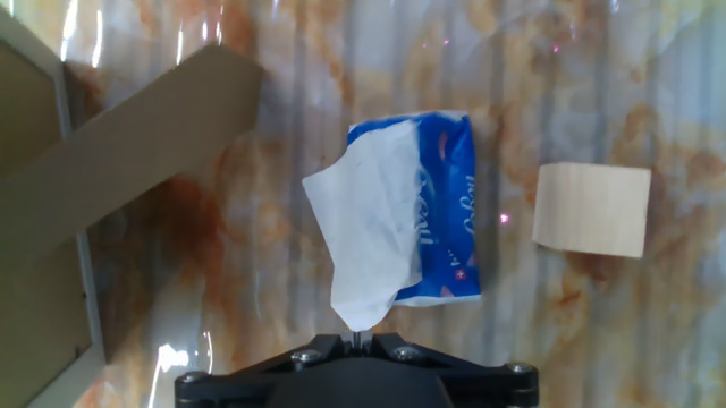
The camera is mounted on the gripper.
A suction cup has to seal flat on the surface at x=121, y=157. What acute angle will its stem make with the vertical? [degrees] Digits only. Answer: 75
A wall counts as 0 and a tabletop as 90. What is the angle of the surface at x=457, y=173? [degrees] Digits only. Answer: 83
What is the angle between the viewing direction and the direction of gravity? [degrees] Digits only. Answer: 3
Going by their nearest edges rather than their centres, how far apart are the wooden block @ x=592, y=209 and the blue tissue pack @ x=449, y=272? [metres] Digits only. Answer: 0.046
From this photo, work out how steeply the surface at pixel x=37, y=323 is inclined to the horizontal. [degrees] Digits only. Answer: 75
